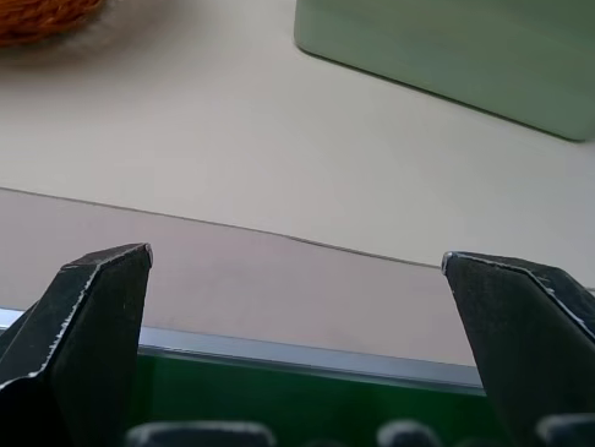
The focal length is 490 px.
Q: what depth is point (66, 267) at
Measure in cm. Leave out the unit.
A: 7.5
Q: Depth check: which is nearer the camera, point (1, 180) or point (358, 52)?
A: point (1, 180)
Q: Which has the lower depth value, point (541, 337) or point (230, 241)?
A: point (541, 337)
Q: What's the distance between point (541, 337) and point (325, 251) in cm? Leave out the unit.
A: 13.3
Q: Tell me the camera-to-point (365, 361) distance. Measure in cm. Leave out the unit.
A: 10.5
